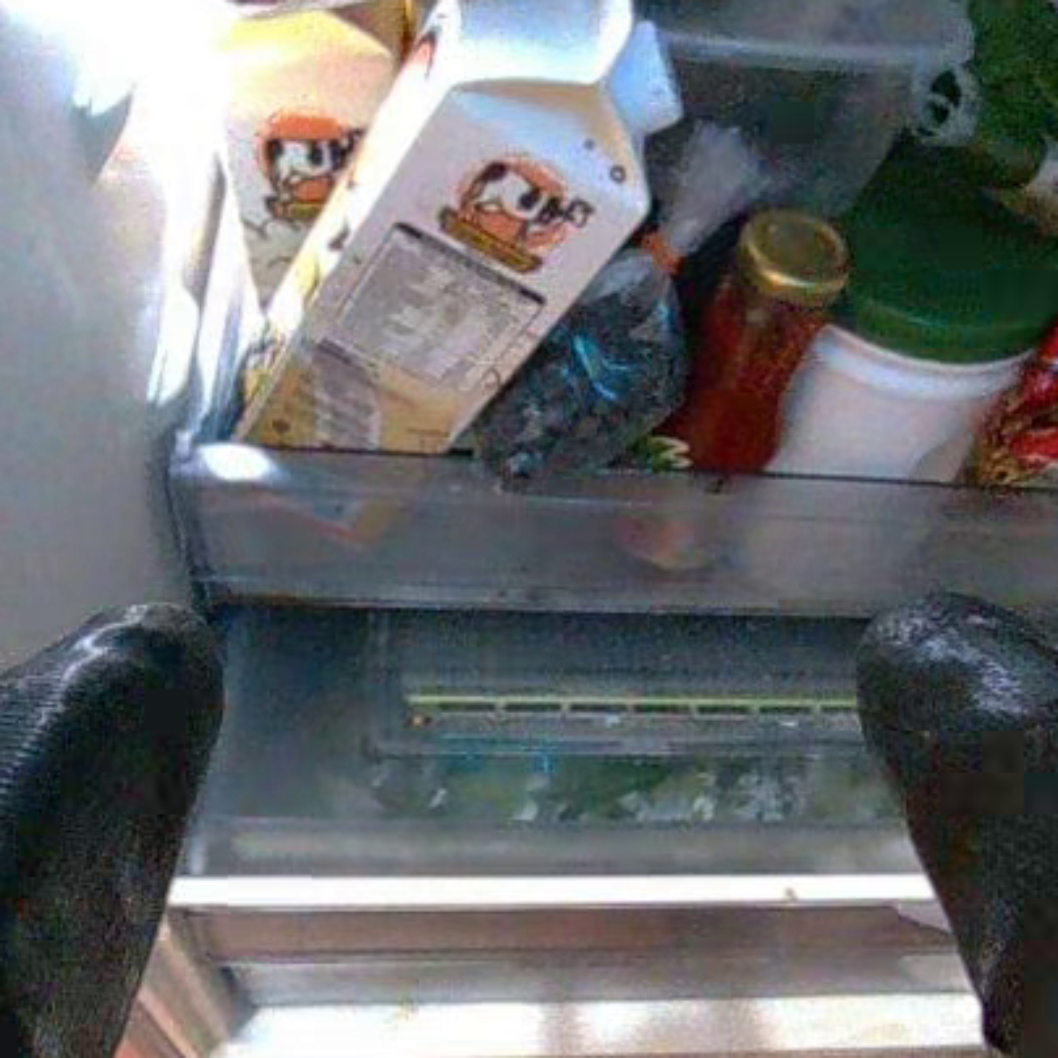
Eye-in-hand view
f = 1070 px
- Between the milk carton seen at (428, 223) and the green lid seen at (925, 346), which is at greater depth? Answer in a sentence.
- The green lid is deeper.
- longest dimension the red sauce bottle seen at (758, 328)
Tell me briefly.
- Somewhere around 9.5 centimetres.
- Give your best guess for how wide the red sauce bottle seen at (758, 328) is. Tell me briefly.
- 3.6 centimetres wide.
- Which is closer to the camera if you compare the red sauce bottle seen at (758, 328) and the crisper drawer seen at (635, 752)? Tell me briefly.
- The red sauce bottle, by the look of it.
